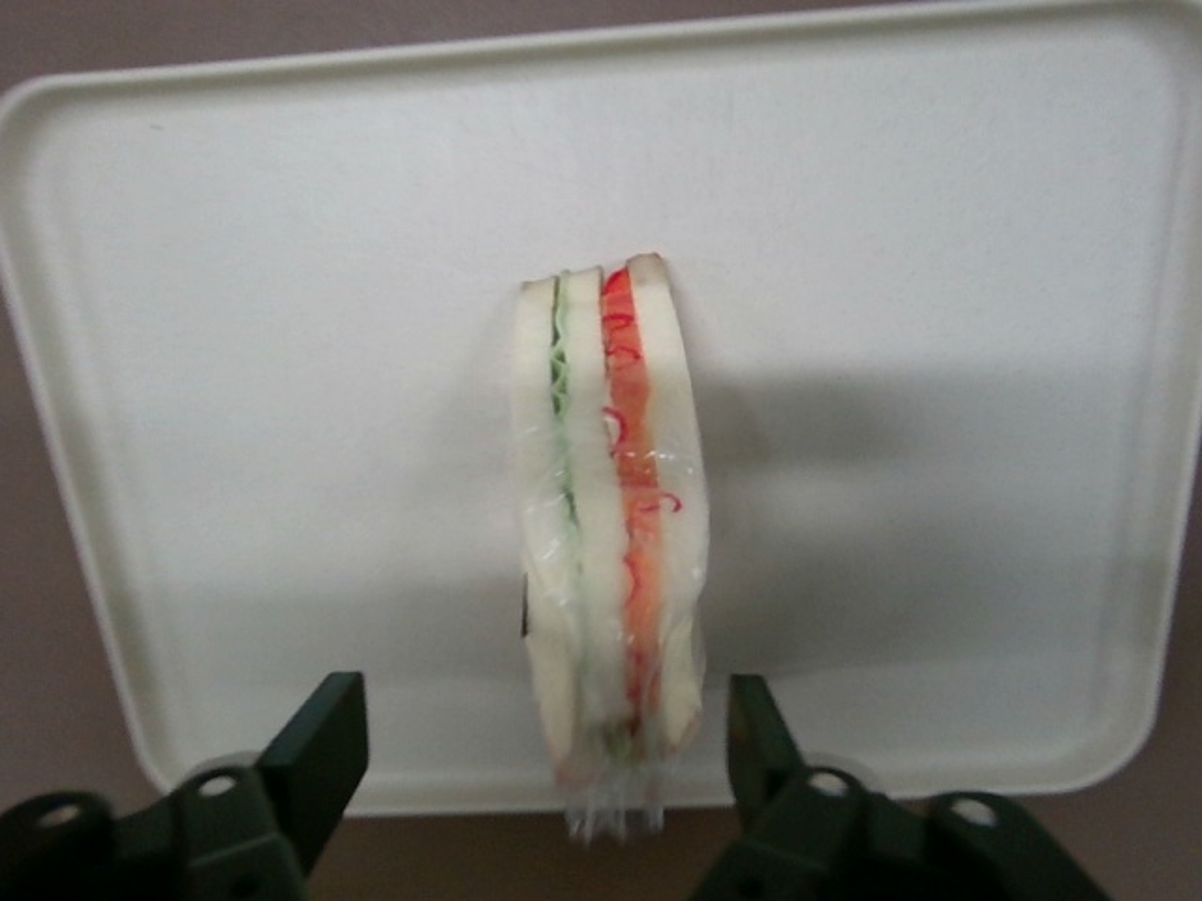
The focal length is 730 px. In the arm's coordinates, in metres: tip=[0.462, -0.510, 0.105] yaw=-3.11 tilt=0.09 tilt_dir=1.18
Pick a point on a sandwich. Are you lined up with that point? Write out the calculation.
Sandwich: pixel (615, 543)
Going straight down, the gripper lands at: (555, 676)
Gap right in the picture ≈ 0.014 m
Gap up in the picture ≈ 0.026 m
Picture right, in the arm's axes = (cos(yaw), sin(yaw)) = (cos(-3.11), sin(-3.11)) = (-1.000, -0.032)
Picture up, in the arm's axes = (-sin(yaw), cos(yaw)) = (0.032, -1.000)
Move = gap right · picture right + gap up · picture up = 0.014 · (-1.000, -0.032) + 0.026 · (0.032, -1.000) = (-0.013, -0.026) m
New position = tip + move = (0.462, -0.510) + (-0.013, -0.026) = (0.449, -0.536) m
Distance to move = √((-0.013)² + (-0.026)²) = 0.029 m
Lined up (within 0.02 m)? 0.029 ≥ 0.02, so no
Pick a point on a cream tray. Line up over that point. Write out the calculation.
Cream tray: pixel (282, 378)
Going straight down, the gripper lands at: (555, 676)
Gap right in the picture ≈ -0.100 m
Gap up in the picture ≈ 0.058 m
Picture right, in the arm's axes = (cos(yaw), sin(yaw)) = (cos(-3.11), sin(-3.11)) = (-1.000, -0.032)
Picture up, in the arm's axes = (-sin(yaw), cos(yaw)) = (0.032, -1.000)
Move = gap right · picture right + gap up · picture up = -0.100 · (-1.000, -0.032) + 0.058 · (0.032, -1.000) = (0.102, -0.055) m
New position = tip + move = (0.462, -0.510) + (0.102, -0.055) = (0.564, -0.565) m
Distance to move = √(0.102² + (-0.055)²) = 0.116 m
Lined up to begin with (within 0.02 m)? 0.116 ≥ 0.02, so no
